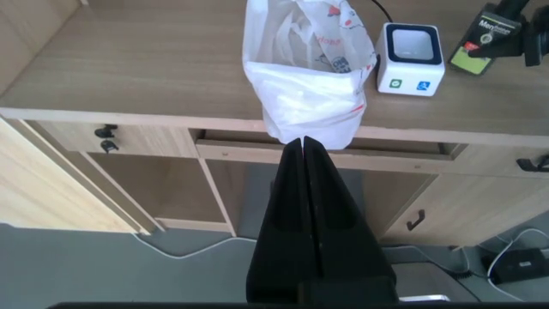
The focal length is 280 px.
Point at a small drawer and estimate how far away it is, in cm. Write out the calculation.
Location: (138, 140)
Edges: (53, 136), (193, 142)
Apparent size = √((193 - 53)² + (142 - 136)²) = 140 px
True size ≈ 27.4 cm
Depth = focal length · true size / apparent size = 280 · 27.4 / 140 = 54.8 cm
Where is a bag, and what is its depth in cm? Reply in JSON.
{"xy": [310, 52], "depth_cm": 51.8}
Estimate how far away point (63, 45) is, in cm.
53.9
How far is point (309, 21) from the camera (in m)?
0.54
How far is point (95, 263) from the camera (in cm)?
98.8
